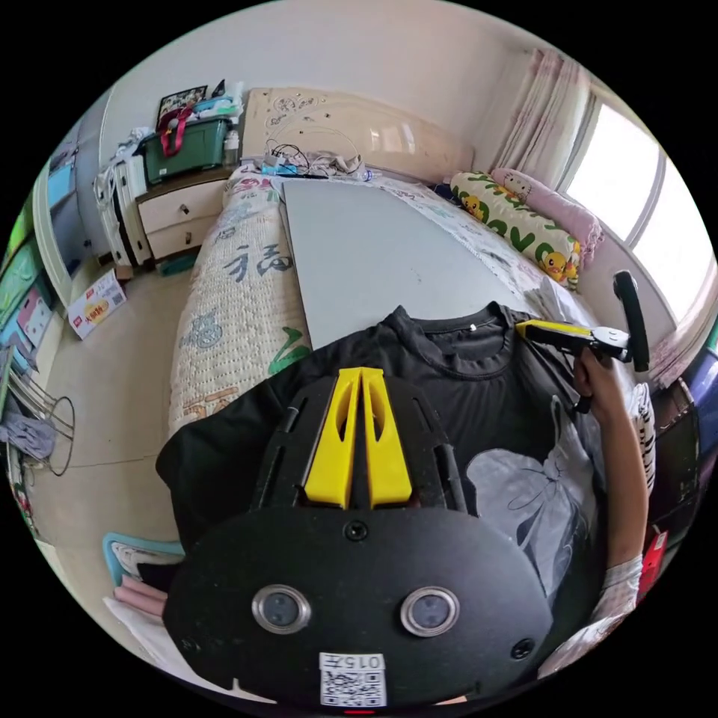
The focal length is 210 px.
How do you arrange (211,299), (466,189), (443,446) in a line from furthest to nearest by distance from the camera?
(466,189), (211,299), (443,446)

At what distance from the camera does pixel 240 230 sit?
0.388 m

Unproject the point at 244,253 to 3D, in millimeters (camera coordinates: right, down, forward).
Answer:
(-229, -220, 340)

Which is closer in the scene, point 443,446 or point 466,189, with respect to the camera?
point 443,446

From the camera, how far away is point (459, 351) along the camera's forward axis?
0.269 meters

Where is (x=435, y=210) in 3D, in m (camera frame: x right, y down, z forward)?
(0.391, -0.821, 0.887)

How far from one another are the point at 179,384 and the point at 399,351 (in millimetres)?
275

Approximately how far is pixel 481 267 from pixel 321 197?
585 mm

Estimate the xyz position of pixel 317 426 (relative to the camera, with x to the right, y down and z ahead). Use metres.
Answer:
(-0.018, 0.025, 0.083)

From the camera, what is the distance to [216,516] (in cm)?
12.1

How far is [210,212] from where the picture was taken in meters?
0.827

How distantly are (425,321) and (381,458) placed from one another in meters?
0.248

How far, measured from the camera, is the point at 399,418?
87 millimetres

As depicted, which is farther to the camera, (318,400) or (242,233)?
(242,233)

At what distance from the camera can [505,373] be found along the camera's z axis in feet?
0.871

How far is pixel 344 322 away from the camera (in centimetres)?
25.9

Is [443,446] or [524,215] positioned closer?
[443,446]

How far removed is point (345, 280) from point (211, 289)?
225 millimetres

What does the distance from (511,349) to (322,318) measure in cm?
30.4

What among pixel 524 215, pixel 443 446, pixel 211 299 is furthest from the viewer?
pixel 524 215

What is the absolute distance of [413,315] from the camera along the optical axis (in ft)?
0.970

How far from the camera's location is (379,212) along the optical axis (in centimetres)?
57.7

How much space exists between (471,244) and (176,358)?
0.904m
